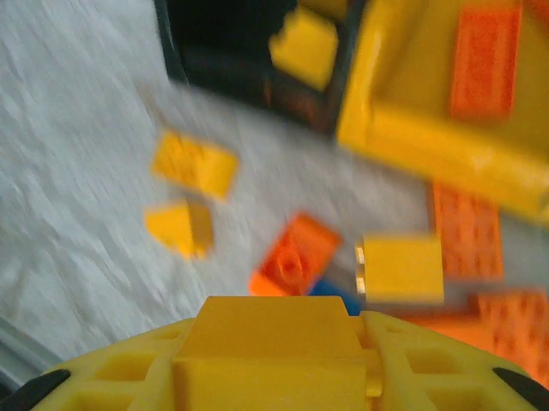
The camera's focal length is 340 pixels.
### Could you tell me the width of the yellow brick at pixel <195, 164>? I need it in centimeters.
3.0 centimeters

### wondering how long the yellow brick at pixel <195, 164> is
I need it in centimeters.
5.7 centimeters

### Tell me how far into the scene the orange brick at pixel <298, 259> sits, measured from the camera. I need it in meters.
0.196 meters

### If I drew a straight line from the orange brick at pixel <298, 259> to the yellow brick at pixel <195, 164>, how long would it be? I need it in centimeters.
9.2 centimeters

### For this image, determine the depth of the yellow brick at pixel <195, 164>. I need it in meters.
0.222 meters

